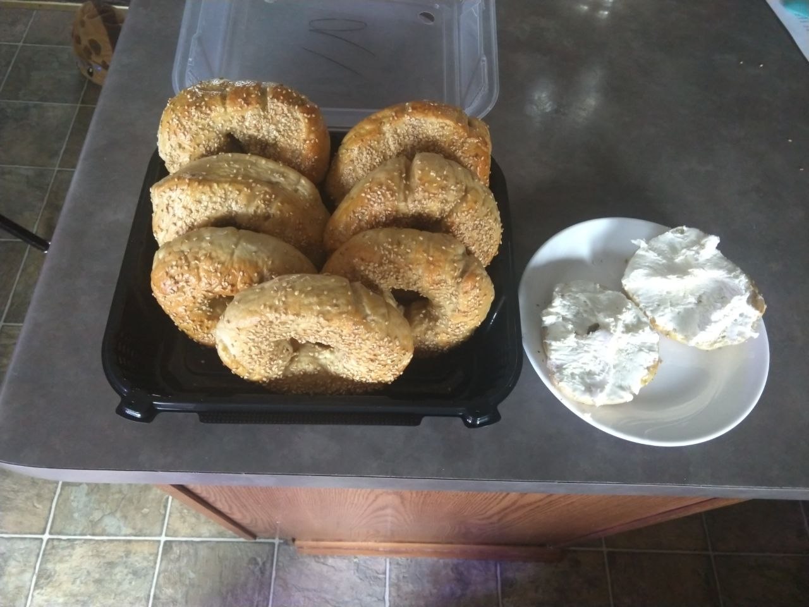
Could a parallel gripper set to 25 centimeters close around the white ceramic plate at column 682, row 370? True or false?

true

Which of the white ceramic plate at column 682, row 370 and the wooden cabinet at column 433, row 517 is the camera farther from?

wooden cabinet

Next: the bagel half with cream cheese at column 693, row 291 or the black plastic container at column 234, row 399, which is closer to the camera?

black plastic container

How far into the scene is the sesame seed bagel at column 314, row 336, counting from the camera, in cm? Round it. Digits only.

44

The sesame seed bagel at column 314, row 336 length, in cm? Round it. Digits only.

11

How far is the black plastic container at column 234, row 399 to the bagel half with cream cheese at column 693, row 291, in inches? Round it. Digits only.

12

